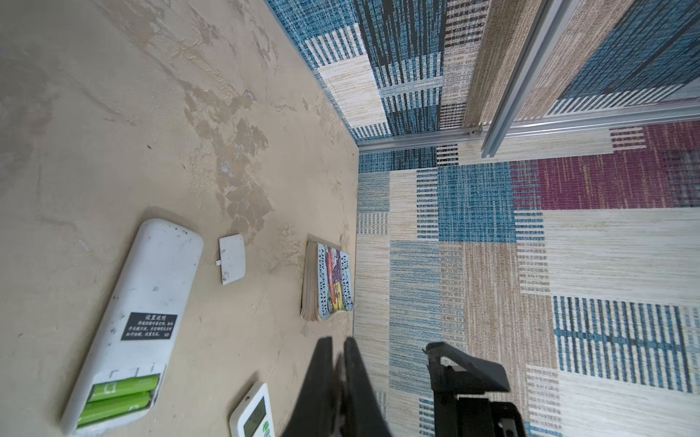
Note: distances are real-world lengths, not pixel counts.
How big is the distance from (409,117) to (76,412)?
0.759m

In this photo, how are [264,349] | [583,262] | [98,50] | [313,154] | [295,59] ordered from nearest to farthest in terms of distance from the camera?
[98,50]
[264,349]
[295,59]
[313,154]
[583,262]

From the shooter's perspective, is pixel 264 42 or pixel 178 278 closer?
pixel 178 278

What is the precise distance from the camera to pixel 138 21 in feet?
0.639

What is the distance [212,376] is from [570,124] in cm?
92.0

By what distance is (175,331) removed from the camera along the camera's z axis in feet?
0.666

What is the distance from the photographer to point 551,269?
2.022 ft

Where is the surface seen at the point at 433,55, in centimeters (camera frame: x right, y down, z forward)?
(19.5, -29.1, 49.0)

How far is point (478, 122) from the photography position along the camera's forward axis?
2.293 ft

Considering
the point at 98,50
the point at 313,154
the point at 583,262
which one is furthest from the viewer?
the point at 583,262

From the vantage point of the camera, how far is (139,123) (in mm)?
194

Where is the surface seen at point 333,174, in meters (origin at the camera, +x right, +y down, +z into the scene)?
(-0.007, -0.083, 0.592)

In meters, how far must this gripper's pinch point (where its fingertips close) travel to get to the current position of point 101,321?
0.176

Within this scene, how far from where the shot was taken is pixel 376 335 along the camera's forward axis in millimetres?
744

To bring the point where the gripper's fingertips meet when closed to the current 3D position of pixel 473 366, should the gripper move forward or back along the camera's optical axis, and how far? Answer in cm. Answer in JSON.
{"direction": "forward", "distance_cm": 10.5}

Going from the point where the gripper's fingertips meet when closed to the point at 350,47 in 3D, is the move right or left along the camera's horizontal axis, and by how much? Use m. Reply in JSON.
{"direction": "right", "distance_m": 0.028}

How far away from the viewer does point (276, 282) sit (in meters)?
0.365

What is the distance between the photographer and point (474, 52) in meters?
0.476

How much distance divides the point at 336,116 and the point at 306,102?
158mm

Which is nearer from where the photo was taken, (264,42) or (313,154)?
(264,42)

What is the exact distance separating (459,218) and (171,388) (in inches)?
28.40

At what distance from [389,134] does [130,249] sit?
739 millimetres

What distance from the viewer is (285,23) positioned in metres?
0.427

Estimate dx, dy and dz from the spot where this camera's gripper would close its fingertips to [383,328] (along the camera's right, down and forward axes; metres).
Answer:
(0.144, 0.281, 0.646)

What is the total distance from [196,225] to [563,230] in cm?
81.0

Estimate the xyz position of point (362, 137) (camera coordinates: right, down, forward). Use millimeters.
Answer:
(87, -230, 822)
